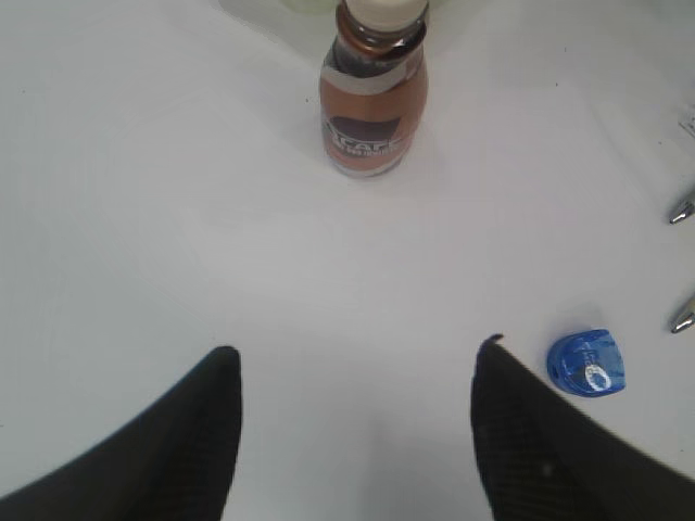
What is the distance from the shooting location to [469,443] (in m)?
0.321

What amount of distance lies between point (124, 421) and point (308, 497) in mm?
118

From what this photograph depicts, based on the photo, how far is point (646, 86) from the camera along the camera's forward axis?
1.188 feet

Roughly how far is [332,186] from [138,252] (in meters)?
0.129

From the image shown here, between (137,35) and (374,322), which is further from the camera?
(137,35)

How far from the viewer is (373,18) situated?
200 millimetres

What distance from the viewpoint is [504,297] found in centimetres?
33.6

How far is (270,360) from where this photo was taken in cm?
32.6

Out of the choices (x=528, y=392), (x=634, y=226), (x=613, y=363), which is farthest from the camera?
(x=634, y=226)

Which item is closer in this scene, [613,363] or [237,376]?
[237,376]

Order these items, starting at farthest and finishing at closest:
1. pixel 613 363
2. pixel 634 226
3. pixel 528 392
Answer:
1. pixel 634 226
2. pixel 613 363
3. pixel 528 392

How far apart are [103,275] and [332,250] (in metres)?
0.143

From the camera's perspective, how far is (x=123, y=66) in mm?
358

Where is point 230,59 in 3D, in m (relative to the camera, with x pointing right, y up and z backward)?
(-0.079, 0.123, -0.360)

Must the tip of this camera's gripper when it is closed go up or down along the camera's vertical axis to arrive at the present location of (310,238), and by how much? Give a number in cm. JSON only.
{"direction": "up", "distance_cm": 3.5}

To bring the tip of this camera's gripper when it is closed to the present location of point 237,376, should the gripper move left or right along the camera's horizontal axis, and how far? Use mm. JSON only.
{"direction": "left", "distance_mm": 26}

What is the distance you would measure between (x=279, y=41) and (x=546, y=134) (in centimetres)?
18.9

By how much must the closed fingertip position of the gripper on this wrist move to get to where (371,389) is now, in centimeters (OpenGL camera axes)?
(1.2, -5.7, -20.4)

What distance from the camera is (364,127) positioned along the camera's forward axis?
0.880ft

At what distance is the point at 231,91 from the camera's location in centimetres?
35.6

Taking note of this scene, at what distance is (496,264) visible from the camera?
34.0 centimetres

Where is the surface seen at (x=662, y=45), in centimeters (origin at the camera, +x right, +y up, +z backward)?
(21.5, 13.5, -36.8)

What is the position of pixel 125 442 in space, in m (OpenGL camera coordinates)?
(-0.033, -0.030, -0.080)

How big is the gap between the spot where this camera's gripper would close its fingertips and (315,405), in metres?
0.214

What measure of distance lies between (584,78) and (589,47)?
0.92 inches

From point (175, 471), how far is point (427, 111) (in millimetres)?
312

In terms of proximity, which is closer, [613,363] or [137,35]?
[613,363]
